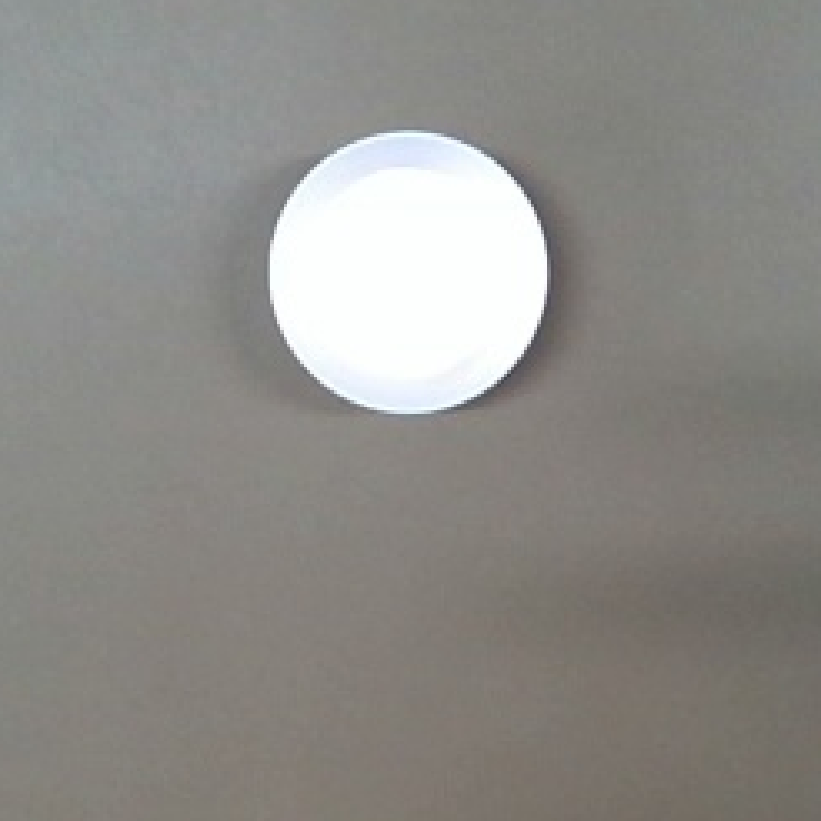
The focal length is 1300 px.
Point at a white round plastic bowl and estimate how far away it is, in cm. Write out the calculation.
Pixel: (408, 251)
Endpoints: (408, 131), (408, 412)
Apparent size = 412 - 131 = 281 px
Real size ≈ 12.1 cm
Distance = focal length * real size / apparent size = 1300 * 12.1 / 281 = 56.0 cm
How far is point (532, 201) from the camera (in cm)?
58.5
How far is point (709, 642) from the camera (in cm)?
62.1
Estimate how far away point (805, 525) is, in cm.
61.1
